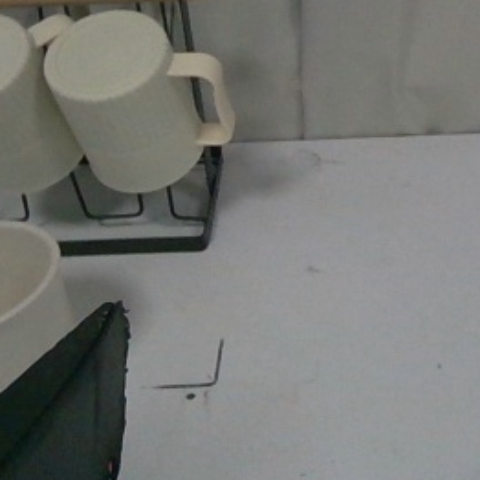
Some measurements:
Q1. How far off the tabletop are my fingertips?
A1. Approximately 259mm

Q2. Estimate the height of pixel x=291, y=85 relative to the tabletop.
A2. Approximately 61mm

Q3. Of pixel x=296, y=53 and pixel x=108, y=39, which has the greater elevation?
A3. Pixel x=108, y=39

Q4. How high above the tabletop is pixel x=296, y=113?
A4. Approximately 32mm

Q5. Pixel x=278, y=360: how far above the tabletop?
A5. Approximately 0mm

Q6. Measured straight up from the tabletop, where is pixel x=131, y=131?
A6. Approximately 116mm

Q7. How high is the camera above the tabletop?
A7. Approximately 329mm

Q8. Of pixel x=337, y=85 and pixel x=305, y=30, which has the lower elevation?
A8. Pixel x=337, y=85

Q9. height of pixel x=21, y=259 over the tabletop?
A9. Approximately 82mm

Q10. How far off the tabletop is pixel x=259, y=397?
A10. Approximately 0mm

